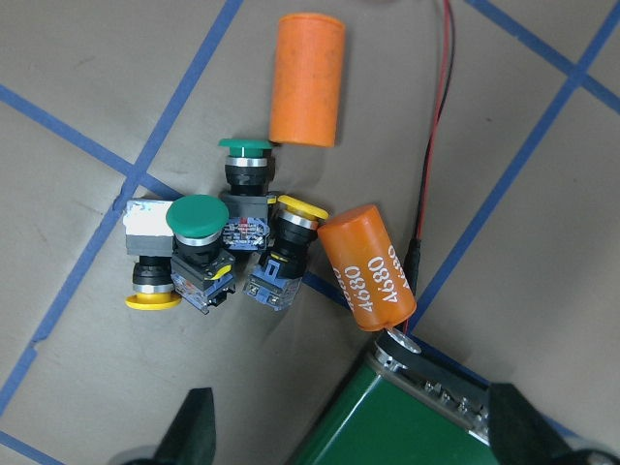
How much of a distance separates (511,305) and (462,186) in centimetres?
10.6

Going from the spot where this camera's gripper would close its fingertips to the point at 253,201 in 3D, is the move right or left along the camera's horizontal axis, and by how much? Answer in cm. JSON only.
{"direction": "left", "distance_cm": 5.4}

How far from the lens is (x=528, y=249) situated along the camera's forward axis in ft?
1.165

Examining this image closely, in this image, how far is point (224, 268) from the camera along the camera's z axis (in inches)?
11.81

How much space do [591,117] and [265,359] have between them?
0.314m

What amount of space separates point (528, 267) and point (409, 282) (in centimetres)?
9.9

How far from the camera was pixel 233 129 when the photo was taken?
33.2 centimetres

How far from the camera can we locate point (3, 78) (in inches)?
12.44

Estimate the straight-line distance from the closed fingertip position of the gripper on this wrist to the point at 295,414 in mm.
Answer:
224

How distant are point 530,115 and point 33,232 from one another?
382mm

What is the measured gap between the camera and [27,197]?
329mm

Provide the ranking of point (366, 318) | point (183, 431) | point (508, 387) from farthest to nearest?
1. point (366, 318)
2. point (508, 387)
3. point (183, 431)

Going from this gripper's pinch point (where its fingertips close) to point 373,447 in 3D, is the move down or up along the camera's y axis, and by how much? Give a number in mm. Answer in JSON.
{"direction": "down", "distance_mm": 81}

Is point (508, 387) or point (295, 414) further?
point (295, 414)

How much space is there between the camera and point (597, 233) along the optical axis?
0.356m

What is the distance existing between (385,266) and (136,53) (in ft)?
0.758

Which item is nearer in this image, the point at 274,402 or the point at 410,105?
the point at 410,105

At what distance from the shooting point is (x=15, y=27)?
1.021 feet

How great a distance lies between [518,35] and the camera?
330 mm

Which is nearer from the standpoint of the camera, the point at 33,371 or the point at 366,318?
the point at 366,318

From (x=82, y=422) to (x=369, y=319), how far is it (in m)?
0.245

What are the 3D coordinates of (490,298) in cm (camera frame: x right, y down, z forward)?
(14.2, 5.2, 35.9)

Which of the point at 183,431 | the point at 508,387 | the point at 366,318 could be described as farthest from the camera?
the point at 366,318

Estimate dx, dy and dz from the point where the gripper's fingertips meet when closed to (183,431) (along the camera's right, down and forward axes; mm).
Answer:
(-46, -6, -42)

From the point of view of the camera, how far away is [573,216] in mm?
353

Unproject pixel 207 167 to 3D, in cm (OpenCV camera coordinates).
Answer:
(-7.8, -5.0, 33.5)

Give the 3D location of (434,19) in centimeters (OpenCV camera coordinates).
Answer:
(8.8, -15.6, 32.6)
